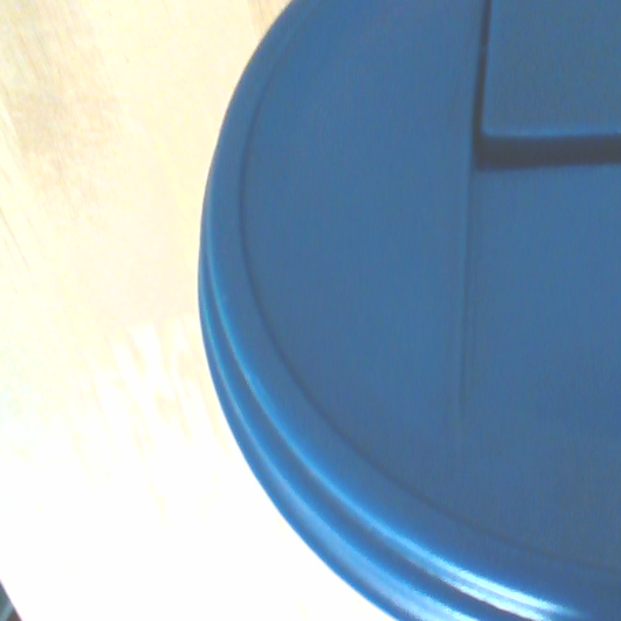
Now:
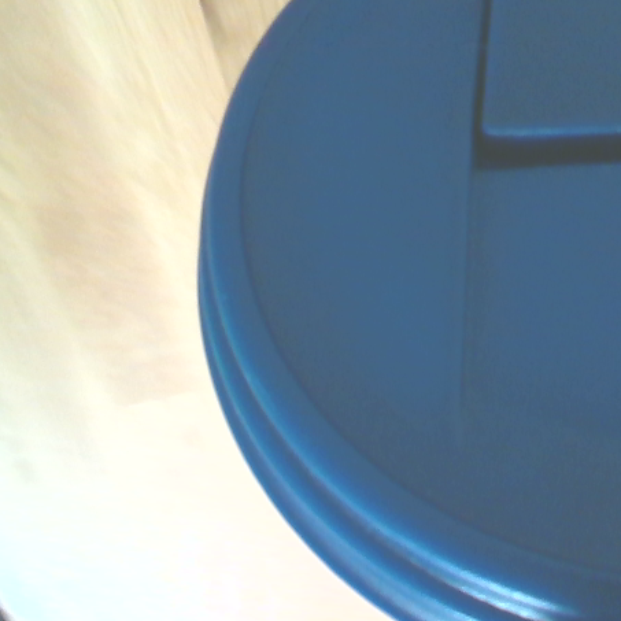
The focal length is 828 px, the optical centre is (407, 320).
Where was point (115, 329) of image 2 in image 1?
[104, 238]
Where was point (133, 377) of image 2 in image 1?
[126, 294]
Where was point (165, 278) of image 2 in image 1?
[161, 181]
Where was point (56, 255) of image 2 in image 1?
[32, 147]
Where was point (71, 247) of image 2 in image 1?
[49, 138]
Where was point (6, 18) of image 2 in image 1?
out of view
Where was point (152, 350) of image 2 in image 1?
[147, 264]
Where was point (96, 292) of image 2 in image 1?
[80, 194]
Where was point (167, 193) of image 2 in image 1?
[163, 76]
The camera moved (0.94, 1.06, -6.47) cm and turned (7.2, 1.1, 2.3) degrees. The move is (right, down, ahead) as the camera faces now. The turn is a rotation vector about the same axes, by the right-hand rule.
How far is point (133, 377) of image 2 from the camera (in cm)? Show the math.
Same point in image 1: (126, 294)
Lens distortion: small
Corrected for the turn = (126, 294) rotated by (-7.2, -1.1, -2.3) degrees = (108, 410)
Shift in y = 410 − 377 = 33 px
Pixels from centre = 410 − 320 = 90 px
Depth = (focal length × move down − pixels from centre × move ahead) / shift = (828 × 1.06 − 90 × (-6.47)) / 33 = (877.68 − (-582.3)) / 33 = 1459.98 / 33 = 44.2 cm
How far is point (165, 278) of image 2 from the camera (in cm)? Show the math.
Same point in image 1: (161, 181)
Lens distortion: small
Corrected for the turn = (161, 181) rotated by (-7.2, -1.1, -2.3) degrees = (143, 296)
Shift in x = 143 − 165 = -22 px
Pixels from centre = 143 − 407 = -264 px
Depth = (focal length × move right − pixels from centre × move ahead) / shift = (828 × 0.94 − (-264) × (-6.47)) / (-22) = (778.32 − 1708.08) / (-22) = -929.76 / (-22) = 42.3 cm
